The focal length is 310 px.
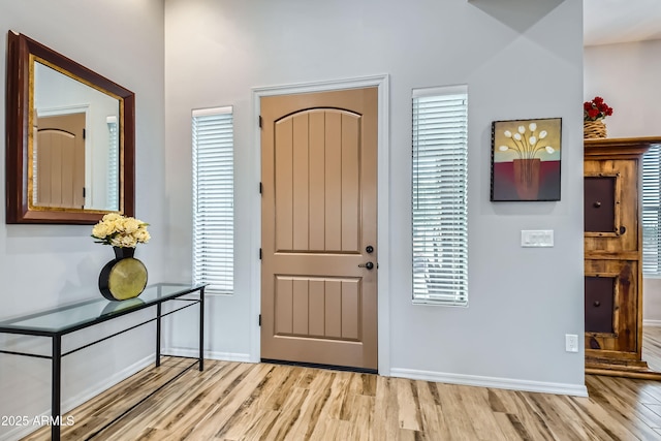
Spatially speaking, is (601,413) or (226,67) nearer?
(601,413)

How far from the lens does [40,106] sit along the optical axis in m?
1.89

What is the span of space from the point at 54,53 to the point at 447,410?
3415 mm

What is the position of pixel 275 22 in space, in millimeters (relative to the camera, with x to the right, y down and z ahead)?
(-485, -1740, 2746)

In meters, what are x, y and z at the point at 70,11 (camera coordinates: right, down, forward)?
(-1.76, -1.41, 2.12)

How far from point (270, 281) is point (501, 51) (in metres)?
2.61

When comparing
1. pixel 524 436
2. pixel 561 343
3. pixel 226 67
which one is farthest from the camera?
pixel 226 67

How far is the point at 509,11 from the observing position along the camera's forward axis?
2352 millimetres

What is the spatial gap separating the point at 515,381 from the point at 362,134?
2.23 meters

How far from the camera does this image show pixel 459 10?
7.95 ft

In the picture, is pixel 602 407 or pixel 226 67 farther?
pixel 226 67

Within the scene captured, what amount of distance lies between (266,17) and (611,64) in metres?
3.98

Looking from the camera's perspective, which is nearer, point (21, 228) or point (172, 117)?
point (21, 228)

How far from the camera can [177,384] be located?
242cm

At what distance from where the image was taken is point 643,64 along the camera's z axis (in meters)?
3.63

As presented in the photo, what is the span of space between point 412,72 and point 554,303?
2.06 meters

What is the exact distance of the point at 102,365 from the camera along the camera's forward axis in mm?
2338

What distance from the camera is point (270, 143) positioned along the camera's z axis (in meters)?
2.76

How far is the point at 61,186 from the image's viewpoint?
6.63 feet

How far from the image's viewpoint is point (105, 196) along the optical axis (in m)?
2.35

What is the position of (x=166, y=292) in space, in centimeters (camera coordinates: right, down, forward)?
(-124, 55, 237)

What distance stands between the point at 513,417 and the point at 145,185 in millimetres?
3286

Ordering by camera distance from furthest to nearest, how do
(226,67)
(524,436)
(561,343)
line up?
(226,67), (561,343), (524,436)
